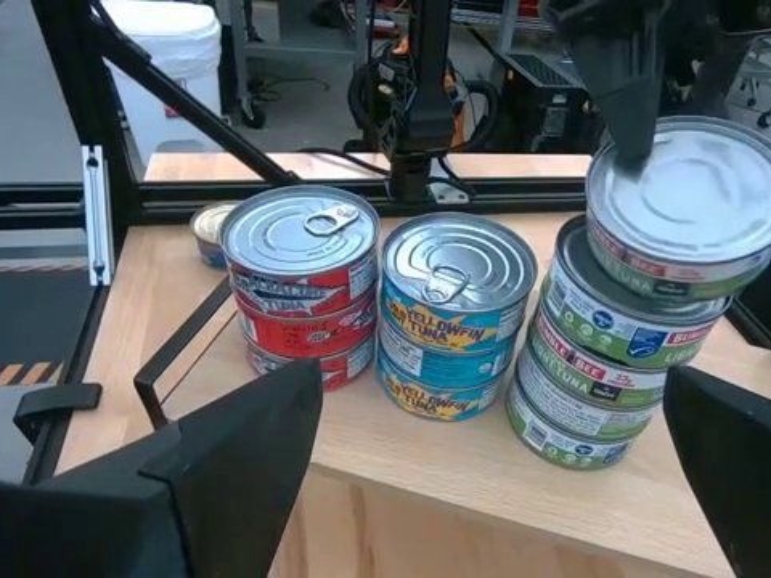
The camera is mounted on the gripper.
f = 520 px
> How far away is the green tin at (689, 201) from the hand's fingertips (millimetres)? Roughly is fine. Tell me briefly.
It measures 151 mm.
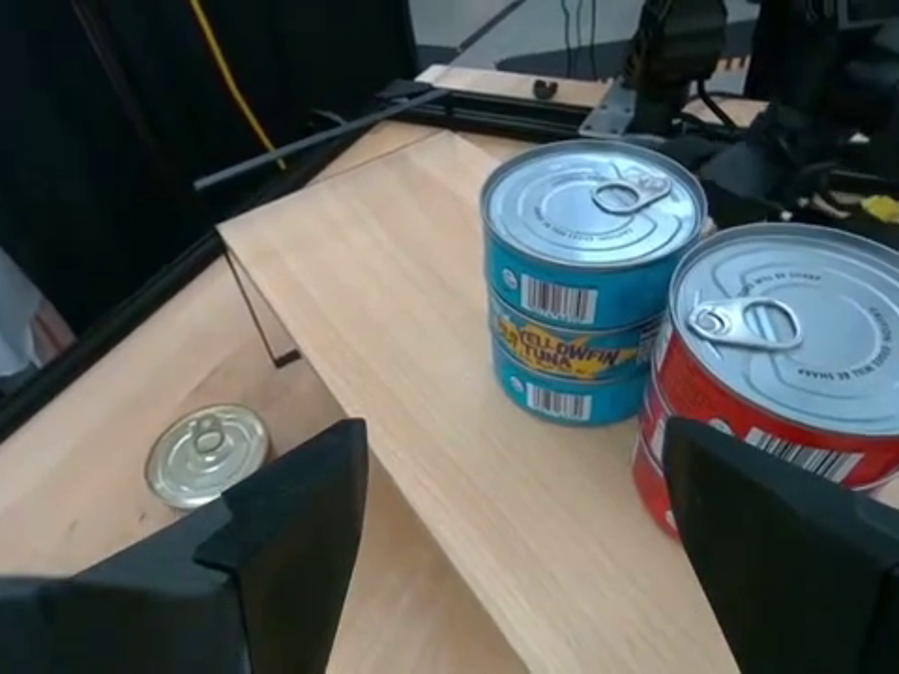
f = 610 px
> How far away is the red-labelled tin at (821, 375) from the hand's fingertips (millimetres)? Roughly is fine. Tell me briefly.
It measures 117 mm.
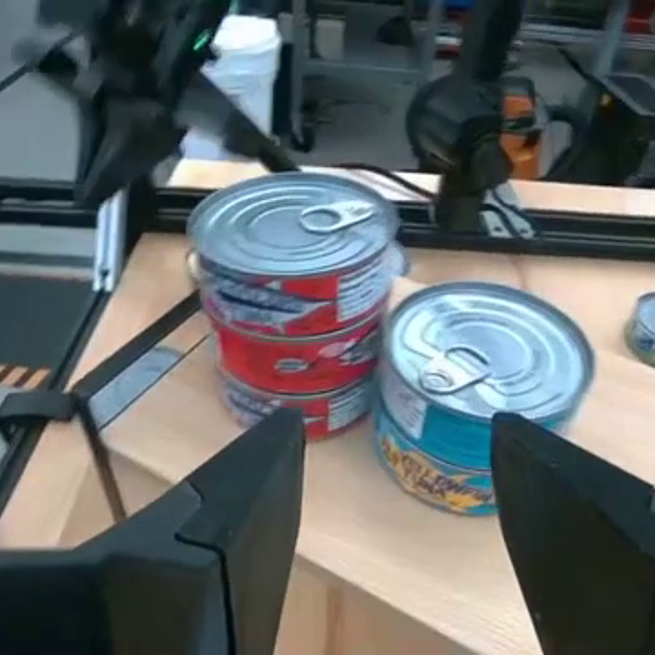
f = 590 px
> How far away is the teal-labelled tin at (486, 393) from the hand's fingertips (millimetres)? Roughly is fine. Tell me briefly.
It measures 120 mm.
